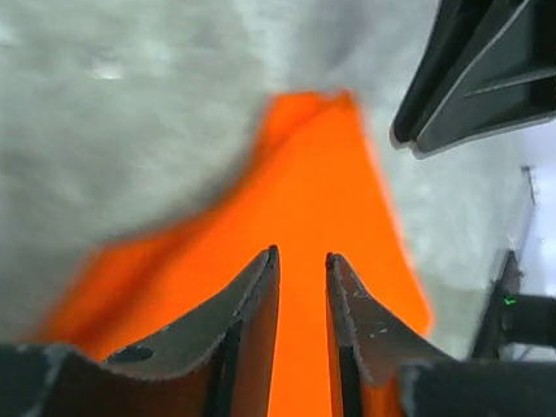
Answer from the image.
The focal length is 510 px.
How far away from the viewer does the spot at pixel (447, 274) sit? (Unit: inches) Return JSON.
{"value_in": 19.0}

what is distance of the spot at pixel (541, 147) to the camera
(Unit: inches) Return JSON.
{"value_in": 30.0}

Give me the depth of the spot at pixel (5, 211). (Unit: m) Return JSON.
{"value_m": 0.166}

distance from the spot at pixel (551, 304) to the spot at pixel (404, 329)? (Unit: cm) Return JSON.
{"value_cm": 57.8}

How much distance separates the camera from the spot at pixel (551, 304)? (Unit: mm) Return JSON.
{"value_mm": 573}

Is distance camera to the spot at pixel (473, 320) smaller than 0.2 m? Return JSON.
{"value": false}

